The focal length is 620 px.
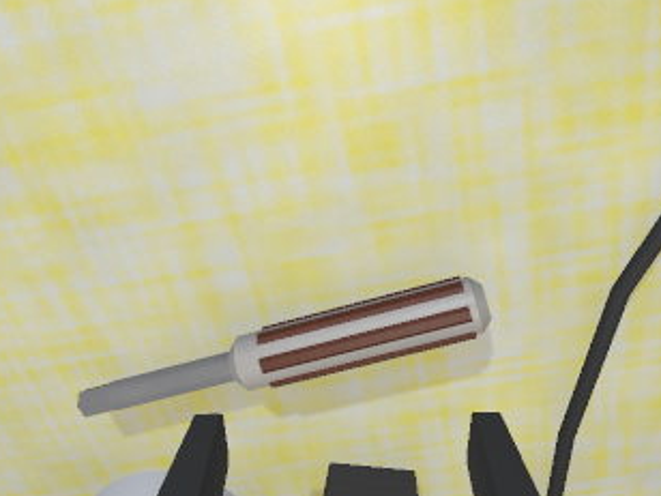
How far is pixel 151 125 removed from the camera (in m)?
0.153

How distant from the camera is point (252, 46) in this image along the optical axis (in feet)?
0.468

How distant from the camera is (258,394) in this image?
0.197m

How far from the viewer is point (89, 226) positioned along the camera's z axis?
0.550 ft

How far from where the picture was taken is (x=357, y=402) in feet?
0.651

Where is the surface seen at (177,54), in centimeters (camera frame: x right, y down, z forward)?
(-3.6, -4.5, 14.4)

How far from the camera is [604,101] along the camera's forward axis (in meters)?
0.148

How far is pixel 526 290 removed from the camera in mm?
176

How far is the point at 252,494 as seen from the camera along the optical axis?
22.1 centimetres
